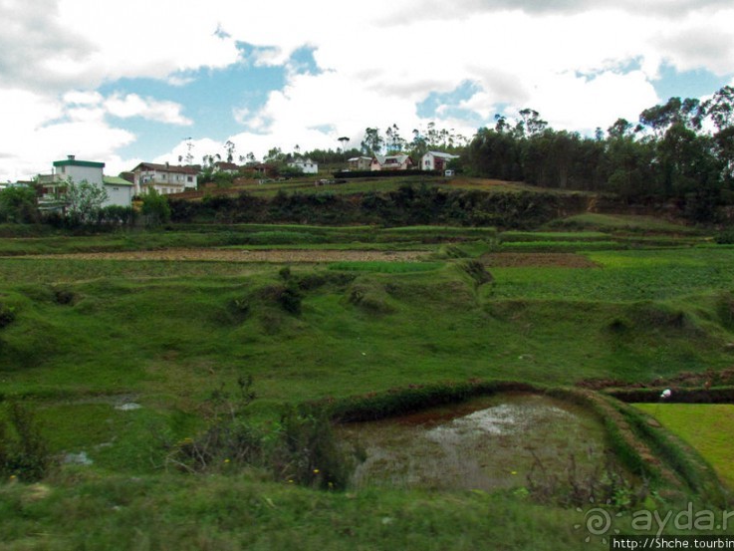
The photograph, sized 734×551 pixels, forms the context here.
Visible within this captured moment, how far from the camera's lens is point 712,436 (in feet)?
37.3

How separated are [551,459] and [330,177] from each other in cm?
6903

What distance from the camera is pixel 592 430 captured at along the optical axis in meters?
12.4

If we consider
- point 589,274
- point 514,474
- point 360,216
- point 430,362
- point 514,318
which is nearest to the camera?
point 514,474

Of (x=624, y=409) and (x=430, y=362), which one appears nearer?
(x=624, y=409)

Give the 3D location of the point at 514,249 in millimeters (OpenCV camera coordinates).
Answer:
(11015, -1935, 39968)

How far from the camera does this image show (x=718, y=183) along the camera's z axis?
179ft

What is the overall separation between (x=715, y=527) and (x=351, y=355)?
11.3 metres

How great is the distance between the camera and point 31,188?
174 ft

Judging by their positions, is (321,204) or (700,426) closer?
(700,426)

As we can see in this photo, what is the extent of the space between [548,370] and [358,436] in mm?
6666

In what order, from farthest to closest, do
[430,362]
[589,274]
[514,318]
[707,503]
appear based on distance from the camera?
1. [589,274]
2. [514,318]
3. [430,362]
4. [707,503]

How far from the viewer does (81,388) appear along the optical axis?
13.0 meters

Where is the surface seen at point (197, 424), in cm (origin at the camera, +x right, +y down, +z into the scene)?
(-376, 332, 1184)

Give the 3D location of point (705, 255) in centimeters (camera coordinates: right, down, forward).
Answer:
(2316, -136, 3666)

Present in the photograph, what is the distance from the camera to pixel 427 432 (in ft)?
41.0

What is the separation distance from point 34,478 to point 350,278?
16.6 m

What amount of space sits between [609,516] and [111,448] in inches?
346

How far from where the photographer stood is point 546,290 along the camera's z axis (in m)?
24.1

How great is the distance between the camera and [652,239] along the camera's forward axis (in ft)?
146

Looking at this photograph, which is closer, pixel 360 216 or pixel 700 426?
pixel 700 426

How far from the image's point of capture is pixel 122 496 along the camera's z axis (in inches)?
240

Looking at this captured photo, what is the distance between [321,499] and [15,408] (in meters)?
5.53
